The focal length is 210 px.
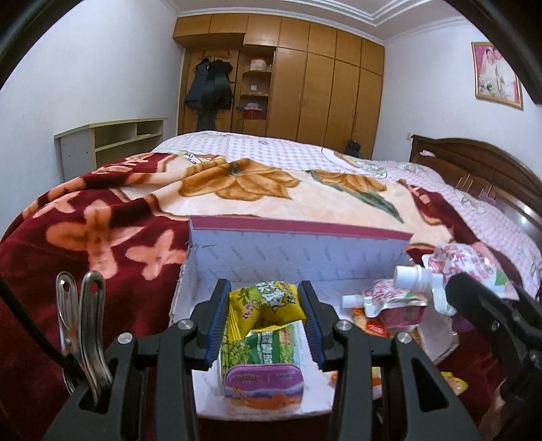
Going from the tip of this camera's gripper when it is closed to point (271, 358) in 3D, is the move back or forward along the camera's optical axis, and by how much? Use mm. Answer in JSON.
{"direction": "forward", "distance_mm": 20}

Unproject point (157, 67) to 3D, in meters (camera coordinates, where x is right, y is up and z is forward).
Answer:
(-1.301, 2.043, 1.724)

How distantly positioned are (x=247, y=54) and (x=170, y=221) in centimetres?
334.4

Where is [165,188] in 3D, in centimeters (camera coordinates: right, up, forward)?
(-20.0, 9.0, 39.4)

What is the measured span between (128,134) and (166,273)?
5.295ft

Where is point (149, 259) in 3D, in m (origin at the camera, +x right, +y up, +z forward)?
(-0.154, -0.038, 0.254)

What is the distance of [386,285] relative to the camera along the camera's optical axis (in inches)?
8.49

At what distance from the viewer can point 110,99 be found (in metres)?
1.19

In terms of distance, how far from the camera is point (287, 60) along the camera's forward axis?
6.644 feet

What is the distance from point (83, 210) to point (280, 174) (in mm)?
538

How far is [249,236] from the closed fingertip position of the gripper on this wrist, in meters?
0.09

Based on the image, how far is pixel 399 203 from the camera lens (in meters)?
0.58

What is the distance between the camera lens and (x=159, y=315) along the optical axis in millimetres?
182

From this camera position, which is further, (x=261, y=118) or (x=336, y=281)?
(x=261, y=118)

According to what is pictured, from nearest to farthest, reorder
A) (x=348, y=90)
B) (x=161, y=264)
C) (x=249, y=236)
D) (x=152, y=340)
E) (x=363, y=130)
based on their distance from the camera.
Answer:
(x=152, y=340) → (x=249, y=236) → (x=161, y=264) → (x=348, y=90) → (x=363, y=130)

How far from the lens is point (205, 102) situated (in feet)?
8.44

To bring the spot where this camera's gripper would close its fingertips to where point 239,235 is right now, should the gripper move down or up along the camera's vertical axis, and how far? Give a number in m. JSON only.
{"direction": "up", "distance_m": 0.031}

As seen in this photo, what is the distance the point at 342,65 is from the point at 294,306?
3.22 m

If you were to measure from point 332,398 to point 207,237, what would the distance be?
0.20m

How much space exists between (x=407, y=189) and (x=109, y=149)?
1700 mm

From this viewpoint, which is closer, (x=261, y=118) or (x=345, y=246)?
(x=345, y=246)

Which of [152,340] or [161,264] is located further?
[161,264]

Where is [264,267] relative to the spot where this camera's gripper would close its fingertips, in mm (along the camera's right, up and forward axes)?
(4, -6, 111)

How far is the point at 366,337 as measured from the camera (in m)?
0.07

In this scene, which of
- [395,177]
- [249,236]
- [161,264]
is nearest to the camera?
[249,236]

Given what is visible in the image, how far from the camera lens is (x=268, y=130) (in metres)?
2.54

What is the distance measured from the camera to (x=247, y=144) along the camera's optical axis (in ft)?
2.96
